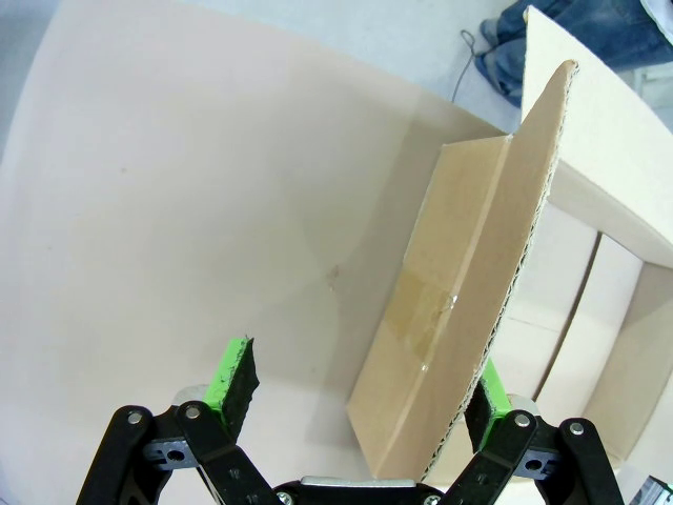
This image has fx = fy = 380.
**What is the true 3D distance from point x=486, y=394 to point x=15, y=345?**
0.395 m

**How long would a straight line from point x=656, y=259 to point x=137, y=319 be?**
0.556 m

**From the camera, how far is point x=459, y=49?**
1.111 m

